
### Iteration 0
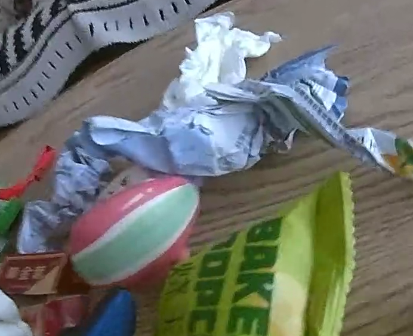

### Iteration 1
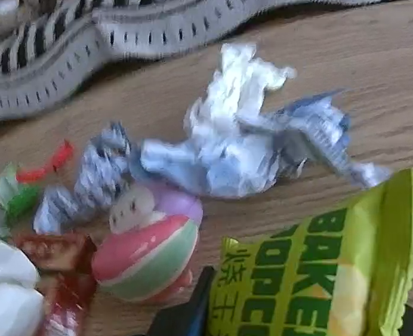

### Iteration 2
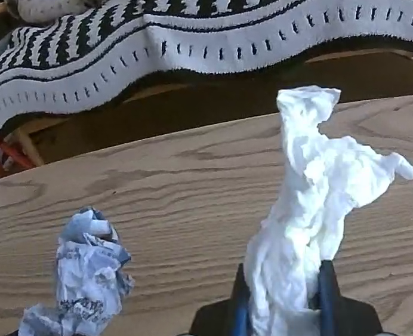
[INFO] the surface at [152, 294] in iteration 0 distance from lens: 166 millimetres
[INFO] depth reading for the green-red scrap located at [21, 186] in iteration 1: 284 millimetres
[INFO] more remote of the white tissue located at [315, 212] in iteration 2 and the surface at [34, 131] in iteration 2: The surface at [34, 131] in iteration 2
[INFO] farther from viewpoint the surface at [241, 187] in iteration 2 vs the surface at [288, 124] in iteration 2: The surface at [241, 187] in iteration 2
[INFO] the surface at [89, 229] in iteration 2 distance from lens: 169 millimetres
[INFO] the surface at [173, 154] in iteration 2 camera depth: 339 millimetres
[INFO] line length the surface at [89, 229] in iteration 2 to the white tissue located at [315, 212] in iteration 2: 108 millimetres
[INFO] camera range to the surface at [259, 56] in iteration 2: 730 millimetres
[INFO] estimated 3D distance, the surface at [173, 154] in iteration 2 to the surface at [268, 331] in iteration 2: 252 millimetres
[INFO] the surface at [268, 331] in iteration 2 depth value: 99 millimetres
